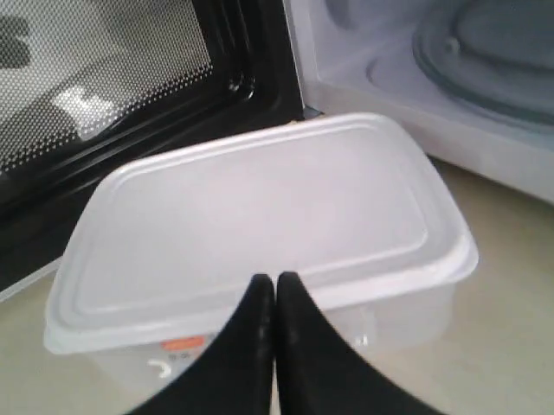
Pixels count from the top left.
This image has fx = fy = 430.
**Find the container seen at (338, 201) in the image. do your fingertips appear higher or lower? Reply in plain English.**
In the image, the fingertips appear lower than the container seen at (338, 201).

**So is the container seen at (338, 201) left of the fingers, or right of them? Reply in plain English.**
Right, that's it.

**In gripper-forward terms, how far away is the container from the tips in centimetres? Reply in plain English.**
Estimated 8.3 cm.

